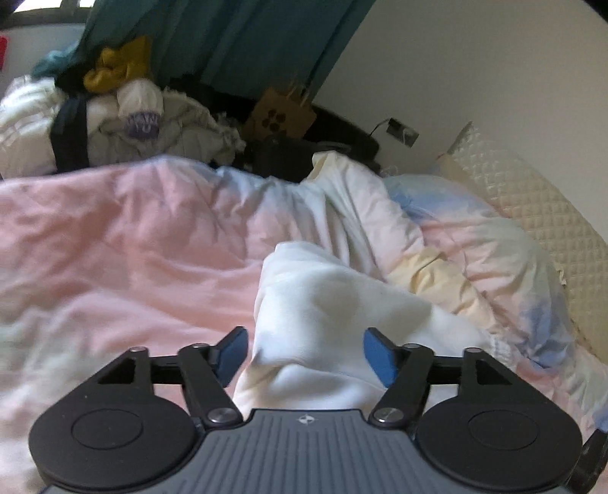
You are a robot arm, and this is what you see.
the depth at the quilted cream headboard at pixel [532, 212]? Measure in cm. Depth: 82.2 cm.
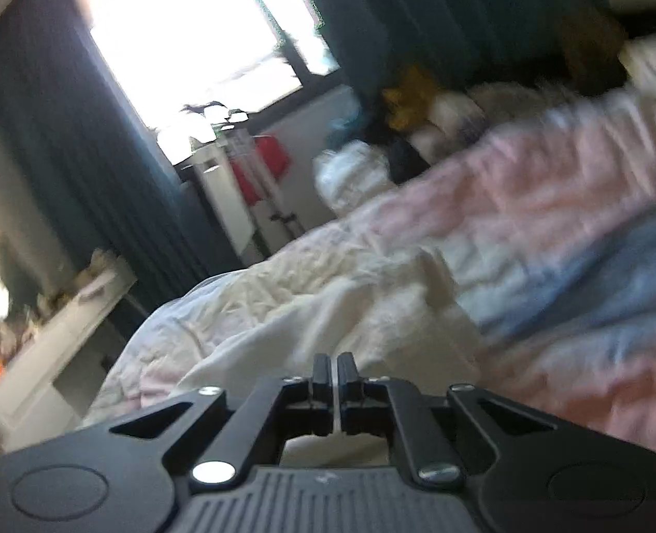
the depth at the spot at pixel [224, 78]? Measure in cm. Depth: 173.7 cm.
